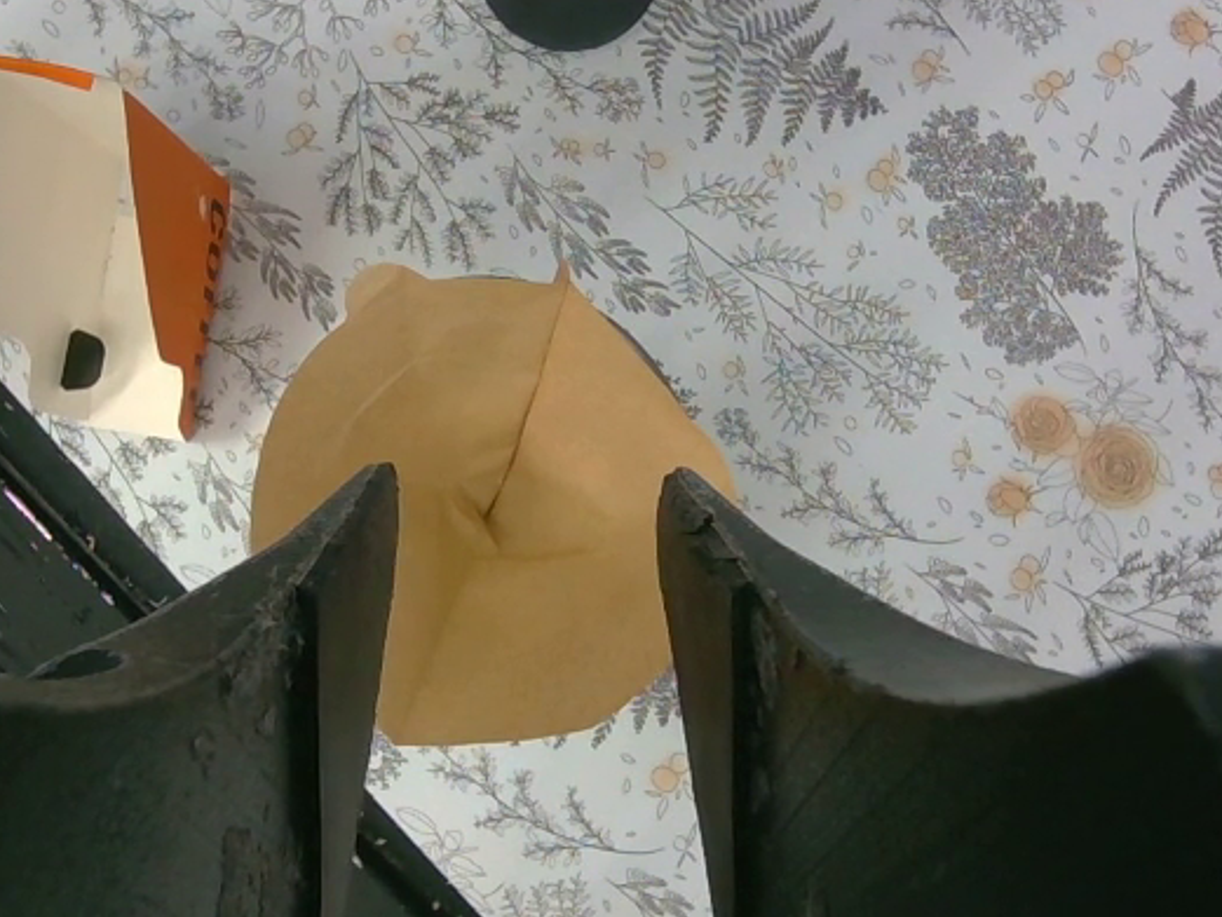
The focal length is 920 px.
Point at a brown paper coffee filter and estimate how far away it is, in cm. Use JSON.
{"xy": [524, 423], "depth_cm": 26.1}
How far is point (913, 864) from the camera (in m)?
0.058
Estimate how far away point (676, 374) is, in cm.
43.8
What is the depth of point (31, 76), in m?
0.302
